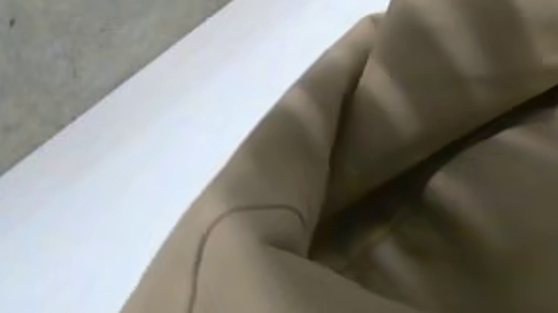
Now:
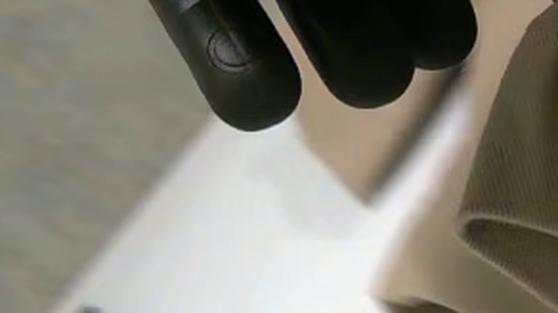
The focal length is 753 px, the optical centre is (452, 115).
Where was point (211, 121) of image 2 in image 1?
[52, 136]
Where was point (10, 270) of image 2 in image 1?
out of view
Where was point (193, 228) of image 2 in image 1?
[16, 251]
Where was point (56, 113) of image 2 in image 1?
out of view
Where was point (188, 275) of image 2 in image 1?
[2, 301]
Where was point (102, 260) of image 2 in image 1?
out of view
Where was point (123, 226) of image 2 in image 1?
out of view
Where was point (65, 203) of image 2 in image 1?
out of view
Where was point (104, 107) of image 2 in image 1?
out of view
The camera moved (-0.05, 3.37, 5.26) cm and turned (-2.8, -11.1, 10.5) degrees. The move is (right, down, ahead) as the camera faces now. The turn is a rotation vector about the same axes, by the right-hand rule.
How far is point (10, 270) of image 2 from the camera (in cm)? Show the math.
In image 1: out of view, so can't triangulate
Estimated depth ≈ 66.1 cm
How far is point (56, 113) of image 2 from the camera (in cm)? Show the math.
In image 1: out of view, so can't triangulate
Estimated depth ≈ 64.5 cm
